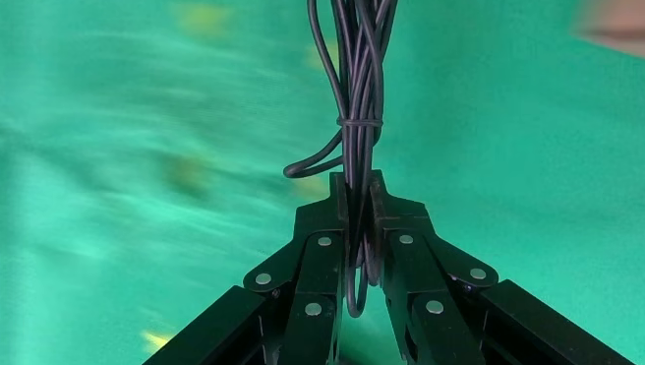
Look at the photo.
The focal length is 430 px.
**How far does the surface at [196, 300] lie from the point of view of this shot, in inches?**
8.3 inches

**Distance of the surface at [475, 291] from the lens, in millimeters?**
96 millimeters

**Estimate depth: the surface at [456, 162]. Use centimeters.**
23.6 centimeters

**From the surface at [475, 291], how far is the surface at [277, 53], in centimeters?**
13.4 centimeters

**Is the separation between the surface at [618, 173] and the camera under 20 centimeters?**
no

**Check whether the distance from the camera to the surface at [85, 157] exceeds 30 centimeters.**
no

